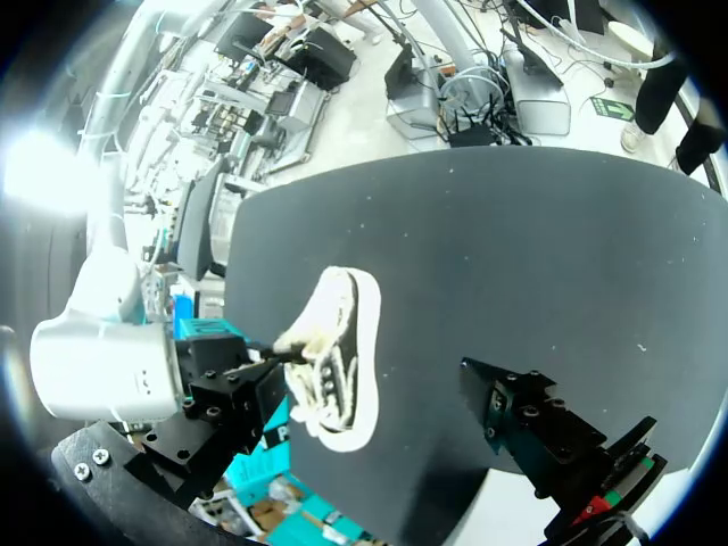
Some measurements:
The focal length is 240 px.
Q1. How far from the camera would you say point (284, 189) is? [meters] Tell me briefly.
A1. The distance from the camera to point (284, 189) is 0.491 meters.

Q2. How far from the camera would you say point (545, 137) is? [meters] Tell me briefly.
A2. The distance from the camera to point (545, 137) is 0.661 meters.

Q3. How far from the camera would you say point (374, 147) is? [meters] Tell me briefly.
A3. The distance from the camera to point (374, 147) is 1.299 meters.

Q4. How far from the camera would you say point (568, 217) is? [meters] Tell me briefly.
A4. The distance from the camera to point (568, 217) is 0.178 meters.

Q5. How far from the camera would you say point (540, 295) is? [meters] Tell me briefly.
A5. The distance from the camera to point (540, 295) is 0.195 meters.

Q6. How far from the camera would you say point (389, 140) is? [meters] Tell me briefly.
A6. The distance from the camera to point (389, 140) is 1.239 meters.

